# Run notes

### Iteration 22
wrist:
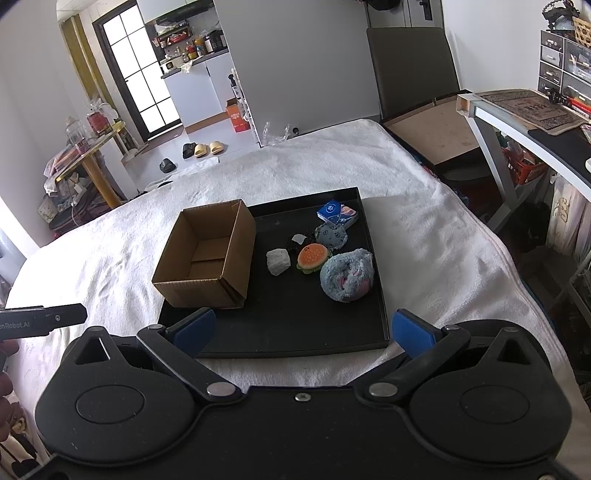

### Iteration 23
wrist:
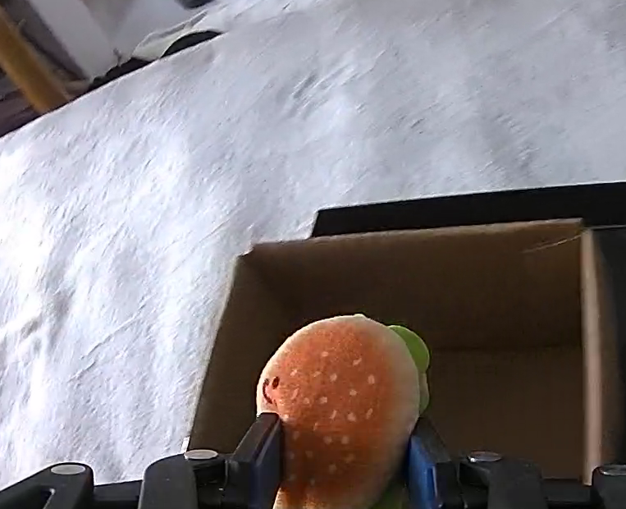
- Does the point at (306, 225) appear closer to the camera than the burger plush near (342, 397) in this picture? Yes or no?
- No.
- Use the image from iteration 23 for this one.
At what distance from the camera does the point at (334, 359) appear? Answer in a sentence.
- That's 135 millimetres.
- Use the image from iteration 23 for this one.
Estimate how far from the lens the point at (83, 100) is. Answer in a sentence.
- I'd estimate 677 millimetres.
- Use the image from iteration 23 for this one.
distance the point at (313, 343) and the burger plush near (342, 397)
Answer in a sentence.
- The distance is about 15 millimetres.
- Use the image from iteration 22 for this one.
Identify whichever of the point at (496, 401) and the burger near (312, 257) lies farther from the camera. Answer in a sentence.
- The more distant is the burger near (312, 257).
